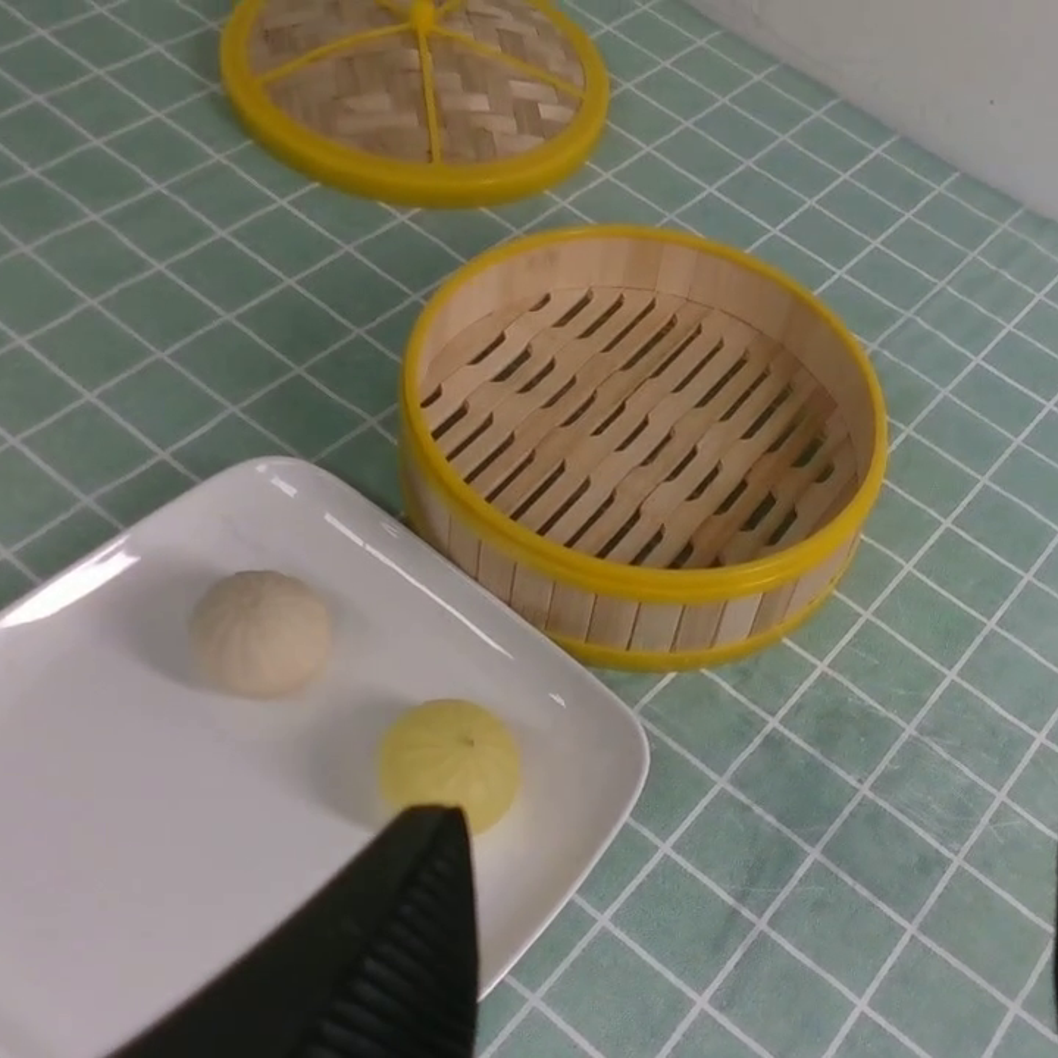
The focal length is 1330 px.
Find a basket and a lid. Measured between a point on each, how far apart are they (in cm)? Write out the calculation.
Basket: pixel (645, 401), depth ~ 65.7 cm
Lid: pixel (423, 100), depth ~ 76.6 cm
Offset in the image plane ~ 22.7 cm
Depth offset = 76.6 - 65.7 = 10.9 cm
Distance = sqrt(offset in the image plane**2 + depth offset**2) = sqrt(22.7**2 + 10.9**2) = 25.2 cm
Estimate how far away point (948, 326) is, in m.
0.781
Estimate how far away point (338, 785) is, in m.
0.522
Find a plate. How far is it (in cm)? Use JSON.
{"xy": [84, 817], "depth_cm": 49.6}
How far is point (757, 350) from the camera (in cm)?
69.3
